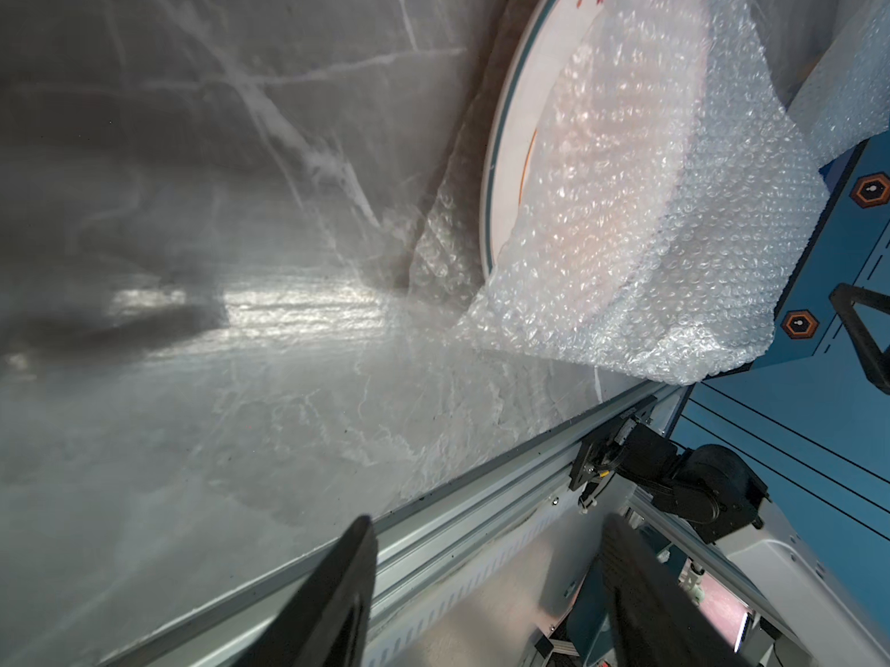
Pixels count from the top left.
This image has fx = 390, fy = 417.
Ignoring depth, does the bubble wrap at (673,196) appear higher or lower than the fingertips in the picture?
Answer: higher
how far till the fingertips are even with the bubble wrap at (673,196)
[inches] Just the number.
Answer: 7.1
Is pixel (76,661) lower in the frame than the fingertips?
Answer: yes
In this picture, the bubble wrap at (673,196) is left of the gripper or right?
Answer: right
